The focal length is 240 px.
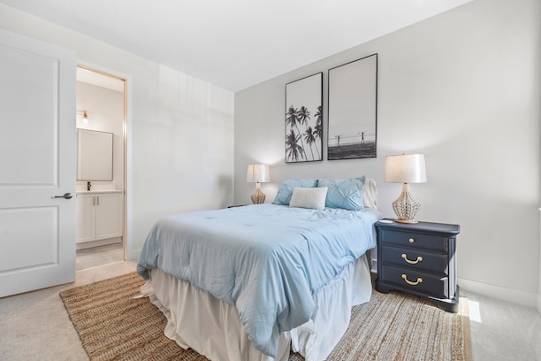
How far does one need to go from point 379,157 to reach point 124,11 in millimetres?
3114

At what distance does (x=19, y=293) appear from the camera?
223cm

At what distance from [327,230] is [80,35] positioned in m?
3.47

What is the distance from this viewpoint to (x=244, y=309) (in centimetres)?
113

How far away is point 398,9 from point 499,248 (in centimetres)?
242

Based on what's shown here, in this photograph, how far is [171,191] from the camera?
3.67 metres

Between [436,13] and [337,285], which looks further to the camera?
[436,13]

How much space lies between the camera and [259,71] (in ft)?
12.3

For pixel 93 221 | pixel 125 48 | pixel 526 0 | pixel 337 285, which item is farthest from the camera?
pixel 93 221

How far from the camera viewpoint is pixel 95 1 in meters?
2.32

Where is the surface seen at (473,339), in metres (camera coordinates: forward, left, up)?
(1.58, -1.34, -1.04)

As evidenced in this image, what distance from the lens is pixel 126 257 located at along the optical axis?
10.5 ft

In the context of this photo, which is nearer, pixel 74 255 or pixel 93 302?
pixel 93 302

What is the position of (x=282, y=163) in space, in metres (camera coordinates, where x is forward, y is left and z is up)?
(3.81, -0.19, 0.27)

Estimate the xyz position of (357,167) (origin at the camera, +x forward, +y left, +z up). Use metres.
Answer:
(3.01, -1.08, 0.16)

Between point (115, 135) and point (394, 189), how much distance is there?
4.58 m

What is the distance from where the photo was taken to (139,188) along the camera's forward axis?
332 cm

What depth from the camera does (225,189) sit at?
4448mm

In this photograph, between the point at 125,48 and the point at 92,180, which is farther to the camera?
the point at 92,180

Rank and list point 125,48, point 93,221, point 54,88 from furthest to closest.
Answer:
1. point 93,221
2. point 125,48
3. point 54,88

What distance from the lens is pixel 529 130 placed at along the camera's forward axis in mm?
2029

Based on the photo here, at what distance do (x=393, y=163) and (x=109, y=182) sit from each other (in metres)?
4.53

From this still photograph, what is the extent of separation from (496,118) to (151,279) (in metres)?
3.36
